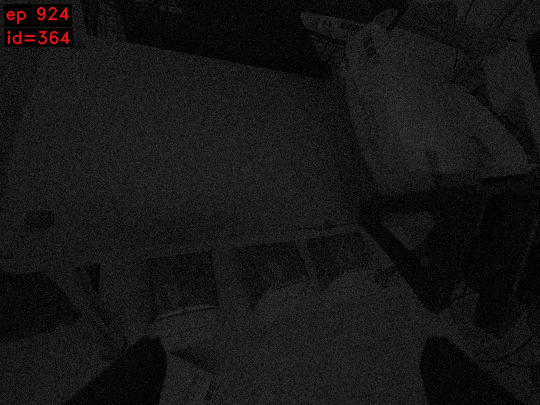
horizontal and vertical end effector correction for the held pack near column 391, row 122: 68mm to the right, 45mm up
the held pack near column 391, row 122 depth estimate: 189mm
